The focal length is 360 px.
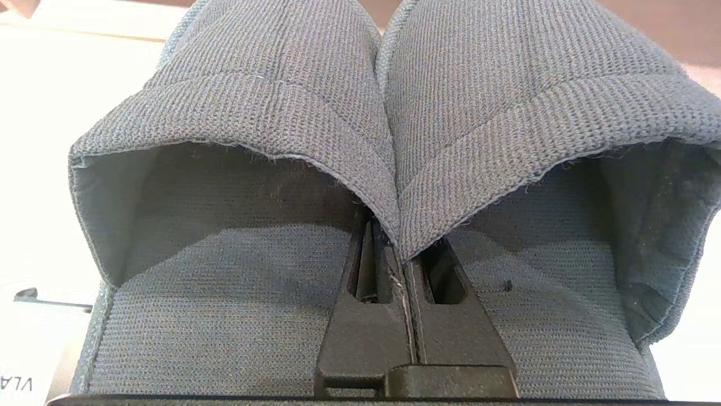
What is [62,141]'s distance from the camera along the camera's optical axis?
0.680 m

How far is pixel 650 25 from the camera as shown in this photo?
86.8cm

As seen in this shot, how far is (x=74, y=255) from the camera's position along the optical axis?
2.041 feet

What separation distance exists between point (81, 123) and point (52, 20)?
192 millimetres

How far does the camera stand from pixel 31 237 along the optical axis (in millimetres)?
625

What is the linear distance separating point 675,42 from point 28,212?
4.639ft

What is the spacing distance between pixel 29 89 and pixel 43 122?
82 mm

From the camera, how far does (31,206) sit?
640 millimetres

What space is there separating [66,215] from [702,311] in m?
1.178

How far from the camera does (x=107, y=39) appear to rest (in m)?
0.688

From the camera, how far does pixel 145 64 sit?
0.741 m

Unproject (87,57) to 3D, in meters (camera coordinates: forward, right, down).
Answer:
(0.736, -0.564, -0.298)

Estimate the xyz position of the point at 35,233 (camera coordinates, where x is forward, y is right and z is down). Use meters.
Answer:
(0.627, -0.571, 0.052)

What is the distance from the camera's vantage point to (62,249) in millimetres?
623

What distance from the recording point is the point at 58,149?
2.216 ft

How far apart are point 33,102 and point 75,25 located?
0.562 ft

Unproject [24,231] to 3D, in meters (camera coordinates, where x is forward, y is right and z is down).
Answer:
(0.627, -0.590, 0.048)

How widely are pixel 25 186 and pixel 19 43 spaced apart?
0.980ft
